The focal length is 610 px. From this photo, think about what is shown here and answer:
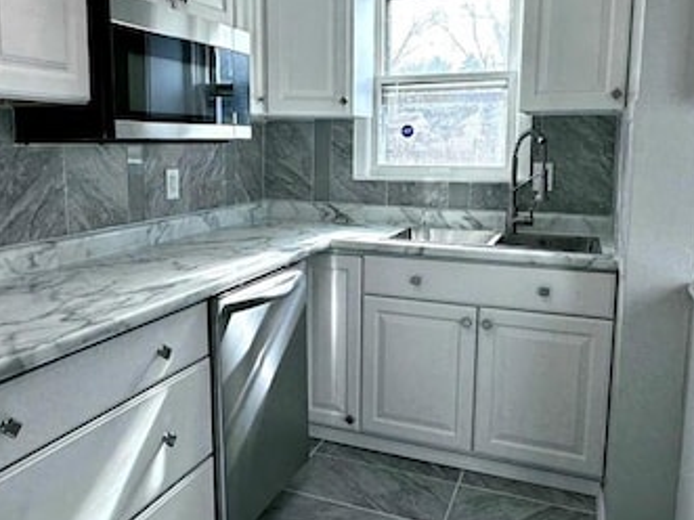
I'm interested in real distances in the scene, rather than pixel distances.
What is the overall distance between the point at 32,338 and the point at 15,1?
31.4 inches

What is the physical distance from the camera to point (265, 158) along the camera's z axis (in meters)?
3.18

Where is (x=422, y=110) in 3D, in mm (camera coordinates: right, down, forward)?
(356, -739, 2997)

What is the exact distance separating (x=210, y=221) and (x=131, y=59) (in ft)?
3.73

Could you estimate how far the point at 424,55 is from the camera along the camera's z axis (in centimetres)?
297

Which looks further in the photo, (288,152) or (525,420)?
(288,152)

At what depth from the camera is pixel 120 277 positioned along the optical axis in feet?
5.72

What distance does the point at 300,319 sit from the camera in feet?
7.40

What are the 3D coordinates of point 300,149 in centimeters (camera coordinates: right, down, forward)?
(-25, -58, 313)

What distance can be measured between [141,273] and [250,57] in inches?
38.5

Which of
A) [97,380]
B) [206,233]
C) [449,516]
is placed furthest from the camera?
[206,233]

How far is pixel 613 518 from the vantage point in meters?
2.05

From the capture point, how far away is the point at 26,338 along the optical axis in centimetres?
116

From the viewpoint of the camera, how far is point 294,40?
260 centimetres

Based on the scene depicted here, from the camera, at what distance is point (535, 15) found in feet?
7.51

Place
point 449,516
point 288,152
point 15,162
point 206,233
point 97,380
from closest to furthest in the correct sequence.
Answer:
point 97,380, point 15,162, point 449,516, point 206,233, point 288,152

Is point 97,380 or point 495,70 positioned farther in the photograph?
point 495,70

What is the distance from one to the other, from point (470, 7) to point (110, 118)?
76.3 inches

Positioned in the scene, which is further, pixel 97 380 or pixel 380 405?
pixel 380 405

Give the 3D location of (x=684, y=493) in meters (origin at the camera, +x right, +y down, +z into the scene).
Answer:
(0.94, 0.65, 1.85)

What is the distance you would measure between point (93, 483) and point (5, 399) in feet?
1.10

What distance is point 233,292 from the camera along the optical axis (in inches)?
70.9

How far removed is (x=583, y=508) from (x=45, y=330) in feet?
6.46
